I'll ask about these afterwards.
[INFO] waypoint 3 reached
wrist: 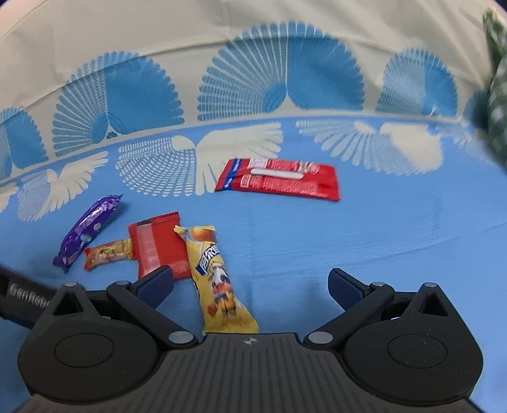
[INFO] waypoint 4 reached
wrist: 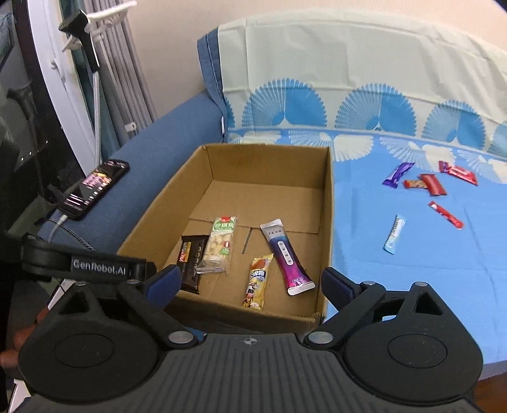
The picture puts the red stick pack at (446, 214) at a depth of 41.2 cm.
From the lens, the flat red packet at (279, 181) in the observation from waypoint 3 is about 26.2 cm away.
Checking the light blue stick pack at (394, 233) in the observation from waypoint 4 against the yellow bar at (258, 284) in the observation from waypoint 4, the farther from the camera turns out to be the light blue stick pack.
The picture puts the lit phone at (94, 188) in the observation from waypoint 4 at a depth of 37.1 cm.
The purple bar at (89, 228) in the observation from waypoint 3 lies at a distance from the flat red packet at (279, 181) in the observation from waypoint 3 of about 22.3 cm.
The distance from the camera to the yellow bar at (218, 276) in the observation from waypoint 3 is 16.2 cm.
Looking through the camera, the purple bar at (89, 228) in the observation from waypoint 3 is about 22.1 cm away.
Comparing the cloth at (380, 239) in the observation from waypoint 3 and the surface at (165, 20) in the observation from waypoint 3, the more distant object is the surface at (165, 20) in the observation from waypoint 3.
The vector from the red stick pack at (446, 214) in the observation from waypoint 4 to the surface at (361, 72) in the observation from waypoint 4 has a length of 46.5 cm.
